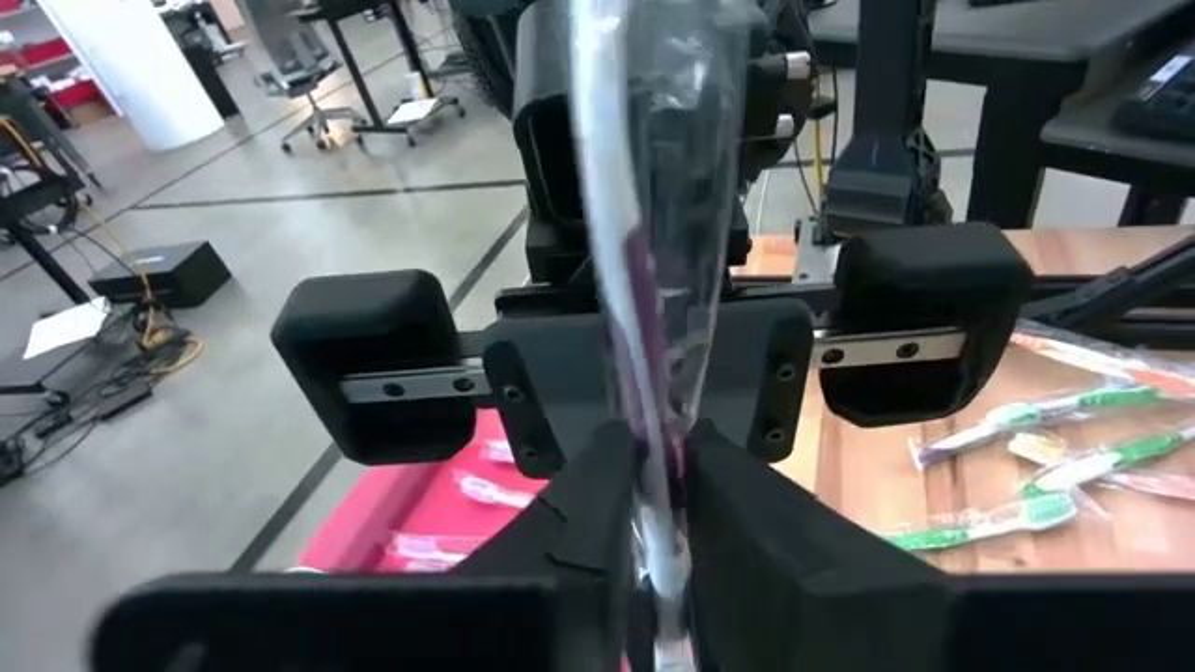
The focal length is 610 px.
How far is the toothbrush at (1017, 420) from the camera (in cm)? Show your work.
Physical span ≈ 16.4 cm
Edge pixels: (915, 450), (1141, 385)
Apparent span = √((1141 - 915)² + (450 - 385)²) = 235 px
Depth = focal length × physical span / apparent span = 610 × 16.4 / 235 = 42.6 cm
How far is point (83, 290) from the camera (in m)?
2.828
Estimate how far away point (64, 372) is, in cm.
261.4
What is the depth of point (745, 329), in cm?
14.1
